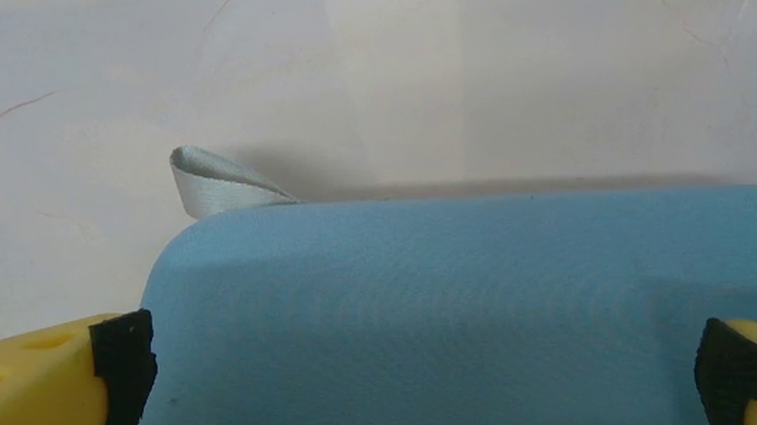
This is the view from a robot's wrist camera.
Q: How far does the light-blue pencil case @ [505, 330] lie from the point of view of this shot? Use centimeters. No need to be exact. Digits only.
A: 12
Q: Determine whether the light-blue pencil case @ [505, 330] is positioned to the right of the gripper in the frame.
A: Yep
